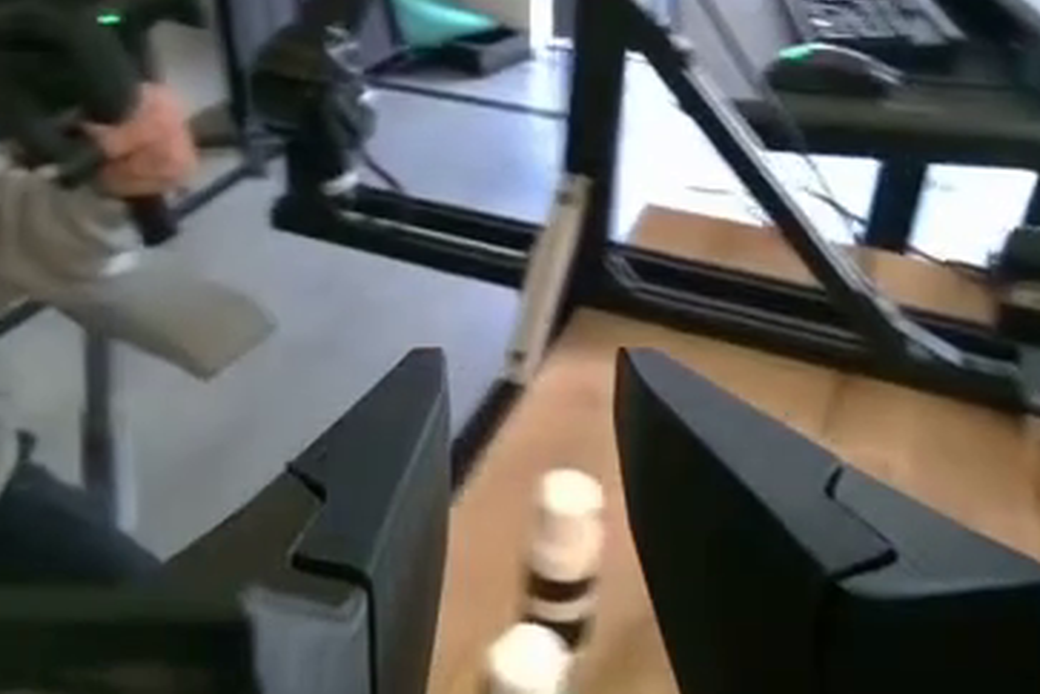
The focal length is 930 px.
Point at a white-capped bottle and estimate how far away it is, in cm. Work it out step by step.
Location: (528, 655)
Edge pixels: (488, 679), (568, 679)
Apparent size = 568 − 488 = 80 px
Actual size ≈ 2.9 cm
Distance = focal length × actual size ÷ apparent size = 930 × 2.9 ÷ 80 = 33.7 cm
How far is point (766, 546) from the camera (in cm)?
6.6
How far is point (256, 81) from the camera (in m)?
0.723
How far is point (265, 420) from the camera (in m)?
1.801
